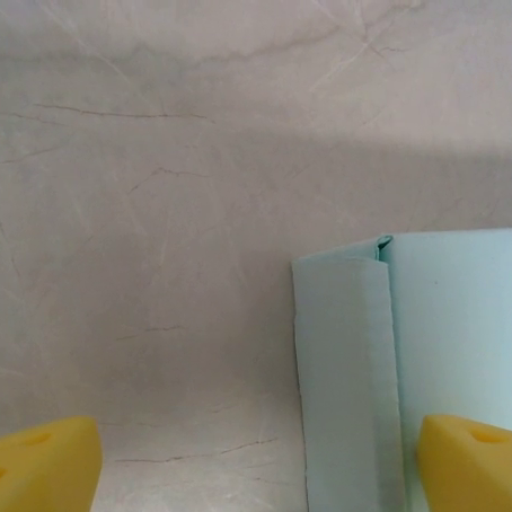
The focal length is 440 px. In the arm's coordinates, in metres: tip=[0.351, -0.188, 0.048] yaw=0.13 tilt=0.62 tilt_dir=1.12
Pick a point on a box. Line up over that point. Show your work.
Box: pixel (509, 327)
Spot straight below the gripper: (217, 406)
Offset right in the picture ≈ 0.052 m
Offset up in the picture ≈ 0.022 m
Picture right, in the arm's axes = (cos(yaw), sin(yaw)) = (cos(0.13), sin(0.13)) = (0.992, 0.130)
Picture up, in the arm's axes = (-sin(yaw), cos(yaw)) = (-0.130, 0.992)
Move = offset right × picture right + offset up × picture up = 0.052 × (0.992, 0.130) + 0.022 × (-0.130, 0.992) = (0.049, 0.029) m
Goal = tip + move = (0.351, -0.188) + (0.049, 0.029) = (0.400, -0.159) m
Distance to move = √(0.049² + 0.029²) = 0.057 m
Lined up before the move (within 0.02 m)? 0.057 ≥ 0.02, so no
